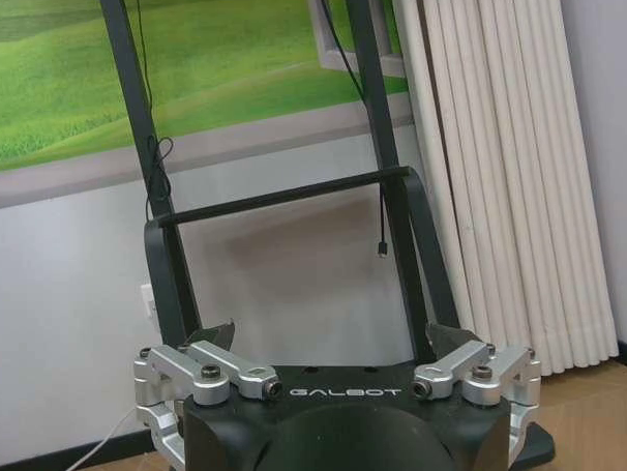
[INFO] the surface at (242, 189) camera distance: 103.0 cm
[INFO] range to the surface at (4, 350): 100.4 cm
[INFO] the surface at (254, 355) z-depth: 107.1 cm
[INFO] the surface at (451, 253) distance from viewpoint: 95.4 cm
